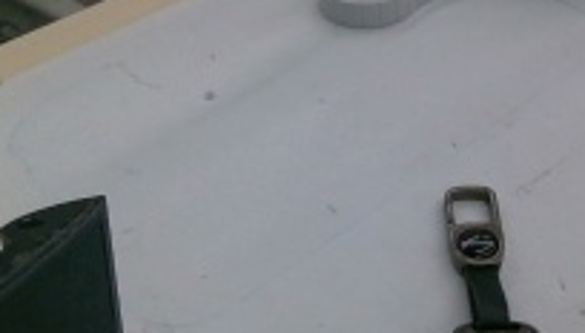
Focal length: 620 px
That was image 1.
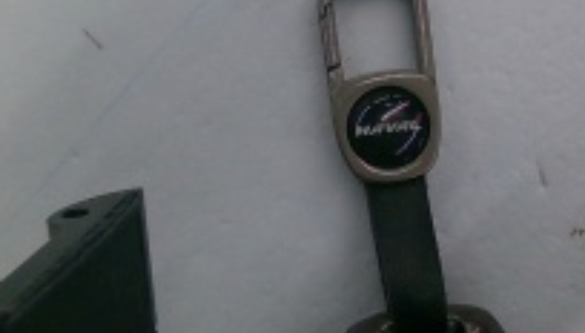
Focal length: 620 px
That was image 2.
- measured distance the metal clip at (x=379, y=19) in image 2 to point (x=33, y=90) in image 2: 3 inches.
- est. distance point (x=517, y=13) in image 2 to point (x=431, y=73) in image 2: 1 inch.
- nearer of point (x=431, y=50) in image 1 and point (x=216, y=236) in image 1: Point (x=216, y=236) in image 1.
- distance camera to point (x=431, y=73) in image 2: 5 inches.
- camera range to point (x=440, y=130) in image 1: 11 inches.
